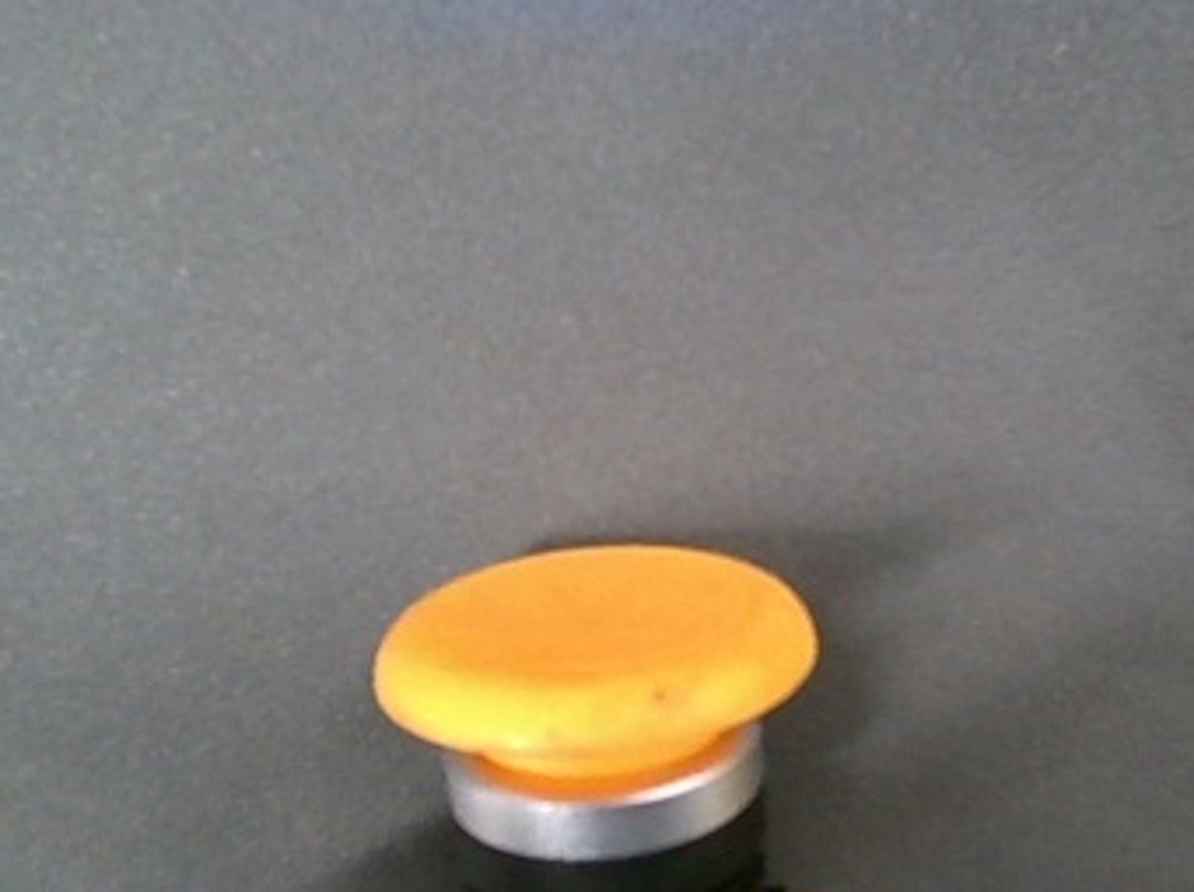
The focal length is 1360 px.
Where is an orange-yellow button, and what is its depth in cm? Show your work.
Location: (568, 666)
Endpoints: (376, 687), (815, 645)
Apparent span = √((815 − 376)² + (687 − 645)²) = 441 px
Real span ≈ 3.9 cm
Depth = focal length × real span ÷ apparent span = 1360 × 3.9 ÷ 441 = 12.0 cm
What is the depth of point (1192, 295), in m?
0.134
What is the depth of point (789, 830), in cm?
15.0
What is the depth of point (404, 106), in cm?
12.7
